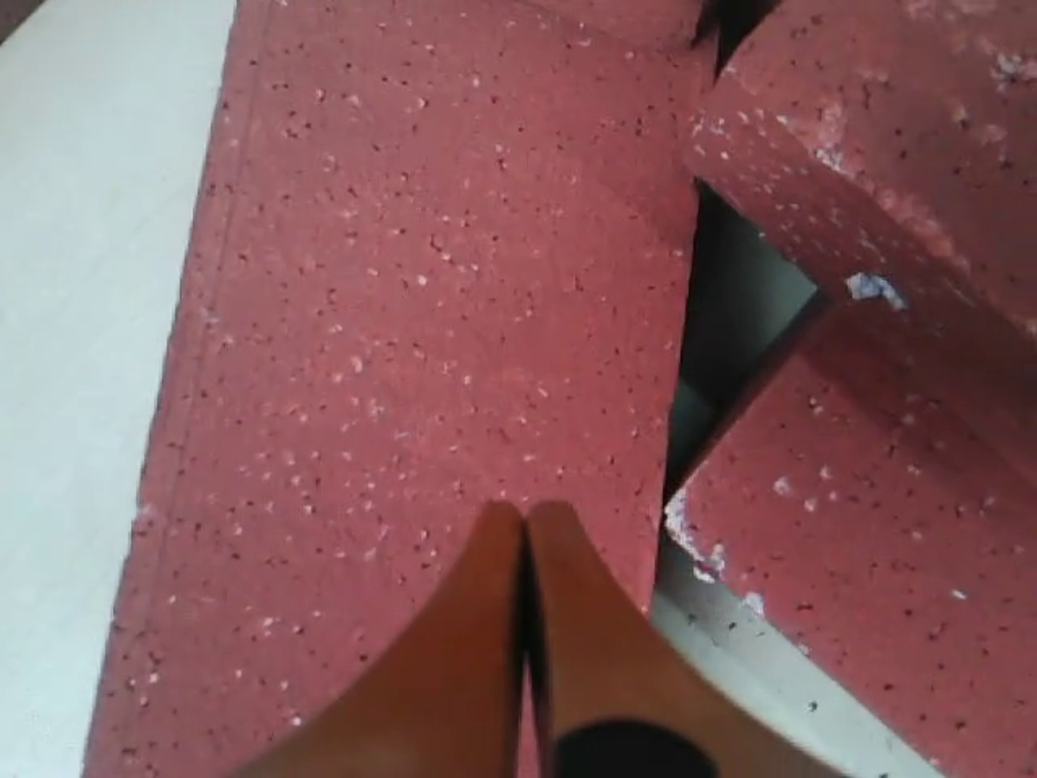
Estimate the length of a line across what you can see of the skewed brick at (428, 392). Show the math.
Real span ≈ 11.7 cm
Endpoints: (168, 362), (666, 421)
Span in pixels = √((666 − 168)² + (421 − 362)²) = 501 px
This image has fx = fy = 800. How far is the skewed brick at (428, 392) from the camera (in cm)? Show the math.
Distance = focal length × real span / span in pixels = 800 × 11.7 / 501 = 18.7 cm
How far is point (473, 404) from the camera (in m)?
0.18
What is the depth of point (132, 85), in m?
0.25
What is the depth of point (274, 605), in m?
0.18
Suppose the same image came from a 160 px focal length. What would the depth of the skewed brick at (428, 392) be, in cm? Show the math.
Distance = focal length × real span / span in pixels = 160 × 11.7 / 501 = 3.7 cm
